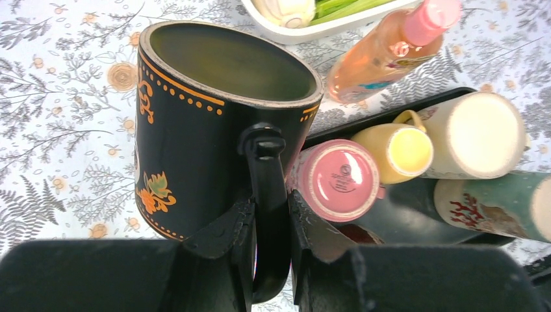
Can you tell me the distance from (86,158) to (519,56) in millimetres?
676

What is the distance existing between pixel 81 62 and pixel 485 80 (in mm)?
603

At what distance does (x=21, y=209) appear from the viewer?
0.355 m

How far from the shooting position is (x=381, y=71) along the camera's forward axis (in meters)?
0.280

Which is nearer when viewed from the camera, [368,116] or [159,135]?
[159,135]

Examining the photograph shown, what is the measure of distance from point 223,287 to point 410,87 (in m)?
0.446

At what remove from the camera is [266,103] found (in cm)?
12.0

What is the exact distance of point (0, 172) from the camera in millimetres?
354

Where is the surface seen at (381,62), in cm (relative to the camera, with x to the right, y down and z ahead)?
(10.1, -9.3, 26.8)

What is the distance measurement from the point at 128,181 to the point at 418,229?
420mm

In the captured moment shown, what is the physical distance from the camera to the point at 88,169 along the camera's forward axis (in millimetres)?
367

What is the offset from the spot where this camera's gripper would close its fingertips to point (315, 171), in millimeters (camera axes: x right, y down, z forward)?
(41, -6, 134)

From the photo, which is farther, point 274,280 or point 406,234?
point 406,234

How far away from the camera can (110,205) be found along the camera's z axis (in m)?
0.368

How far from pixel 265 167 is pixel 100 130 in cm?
34.3

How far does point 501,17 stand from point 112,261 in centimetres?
62.0

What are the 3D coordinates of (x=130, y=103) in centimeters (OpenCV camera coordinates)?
(-19.9, -7.6, 37.7)

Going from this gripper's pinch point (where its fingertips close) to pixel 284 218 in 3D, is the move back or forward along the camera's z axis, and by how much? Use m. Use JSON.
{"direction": "back", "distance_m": 0.031}

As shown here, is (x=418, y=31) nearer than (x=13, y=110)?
Yes

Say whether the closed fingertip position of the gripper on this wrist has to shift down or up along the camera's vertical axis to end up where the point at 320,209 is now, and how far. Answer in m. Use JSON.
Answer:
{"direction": "down", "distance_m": 0.032}

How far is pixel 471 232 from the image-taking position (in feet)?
1.393

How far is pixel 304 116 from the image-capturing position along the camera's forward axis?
13.4cm

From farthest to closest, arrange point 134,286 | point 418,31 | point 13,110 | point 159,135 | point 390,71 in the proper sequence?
point 13,110 > point 390,71 > point 418,31 > point 159,135 > point 134,286

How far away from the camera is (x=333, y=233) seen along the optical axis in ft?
0.282

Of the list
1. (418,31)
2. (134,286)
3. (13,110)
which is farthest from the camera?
(13,110)

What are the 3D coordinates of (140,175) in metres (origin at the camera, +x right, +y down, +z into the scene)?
(-0.079, 0.009, 0.162)

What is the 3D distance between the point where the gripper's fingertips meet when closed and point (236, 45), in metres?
0.088
